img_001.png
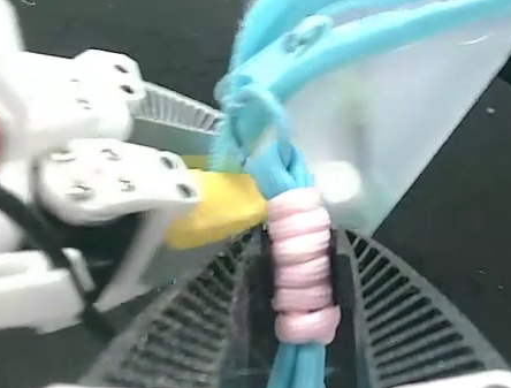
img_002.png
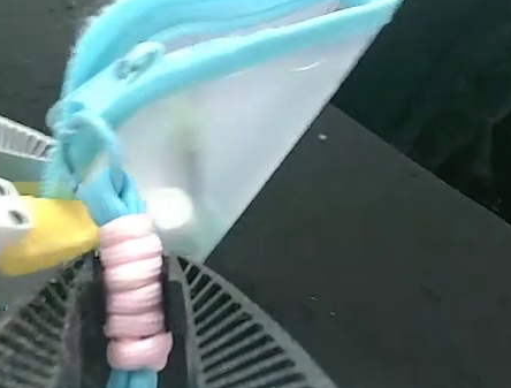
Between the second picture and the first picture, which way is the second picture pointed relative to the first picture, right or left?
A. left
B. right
B.
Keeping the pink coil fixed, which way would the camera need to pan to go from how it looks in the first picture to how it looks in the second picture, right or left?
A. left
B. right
B.
